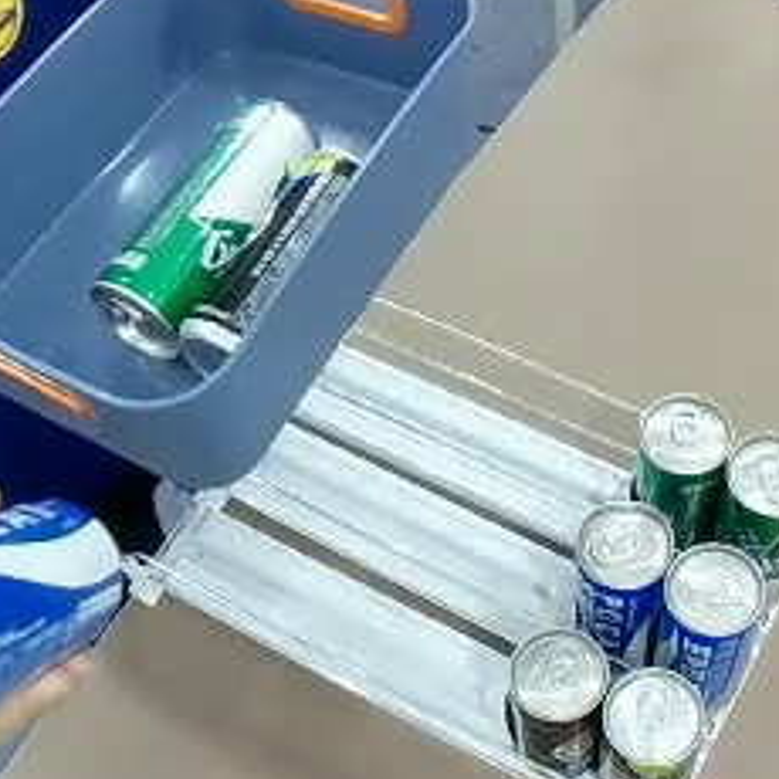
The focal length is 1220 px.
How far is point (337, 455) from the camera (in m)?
0.82
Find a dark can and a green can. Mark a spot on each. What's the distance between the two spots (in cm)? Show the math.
Dark can: at (560, 675), depth ≈ 61.4 cm
Green can: at (770, 489), depth ≈ 63.6 cm
Difference across the image ≈ 14.8 cm
Depth difference = 63.6 - 61.4 = 2.2 cm
Distance = √(difference across the image² + depth difference²) = √(14.8² + 2.2²) = 15.0 cm
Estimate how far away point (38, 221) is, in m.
0.59
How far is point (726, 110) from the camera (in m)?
0.96
